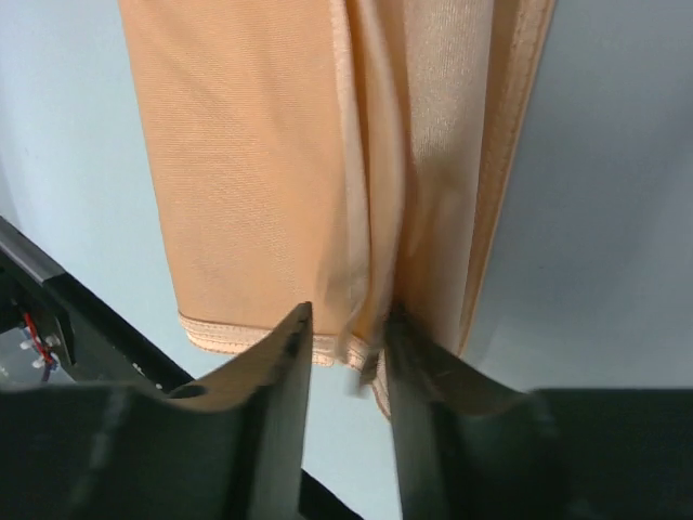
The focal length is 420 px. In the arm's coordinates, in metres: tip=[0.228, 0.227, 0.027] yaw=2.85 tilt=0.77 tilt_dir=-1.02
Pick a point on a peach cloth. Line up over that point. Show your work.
Peach cloth: at (249, 163)
Where the gripper would land: (345, 301)
Gap right in the image ~ -0.049 m
Gap up in the image ~ 0.042 m
Image right, in the arm's axes = (cos(yaw), sin(yaw)) = (cos(2.85), sin(2.85)) = (-0.958, 0.287)
Image up, in the arm's axes = (-sin(yaw), cos(yaw)) = (-0.287, -0.958)
Move = gap right * image right + gap up * image up = -0.049 * (-0.958, 0.287) + 0.042 * (-0.287, -0.958) = (0.035, -0.054) m
Goal = tip + move = (0.228, 0.227) + (0.035, -0.054) = (0.263, 0.173) m
Length of the move = sqrt(0.035**2 + (-0.054)**2) = 0.064 m
Lined up before moving (within 0.02 m)? 0.064 >= 0.02, so no
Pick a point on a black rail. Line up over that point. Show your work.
Black rail: at (53, 314)
Where the gripper would land: (345, 301)
Gap right in the image ~ -0.333 m
Gap up in the image ~ -0.127 m
Image right, in the arm's axes = (cos(yaw), sin(yaw)) = (cos(2.85), sin(2.85)) = (-0.958, 0.287)
Image up, in the arm's axes = (-sin(yaw), cos(yaw)) = (-0.287, -0.958)
Move = gap right * image right + gap up * image up = -0.333 * (-0.958, 0.287) + (-0.127) * (-0.287, -0.958) = (0.355, 0.026) m
Goal = tip + move = (0.228, 0.227) + (0.355, 0.026) = (0.583, 0.253) m
Length of the move = sqrt(0.355**2 + 0.026**2) = 0.356 m
Lined up before moving (within 0.02 m)? 0.356 >= 0.02, so no
